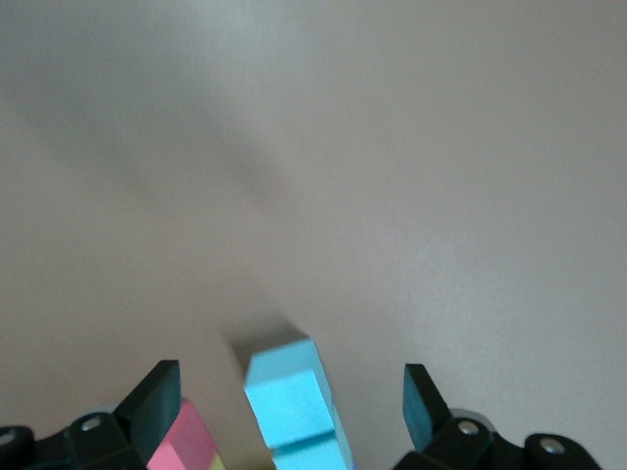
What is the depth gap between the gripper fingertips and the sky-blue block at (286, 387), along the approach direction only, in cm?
Something like 13.9 cm.

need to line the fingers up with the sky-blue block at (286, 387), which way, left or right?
Left, judging by the image.

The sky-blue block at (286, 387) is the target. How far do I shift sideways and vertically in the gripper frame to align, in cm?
Move the gripper 1.4 cm to the left and 7.1 cm down.

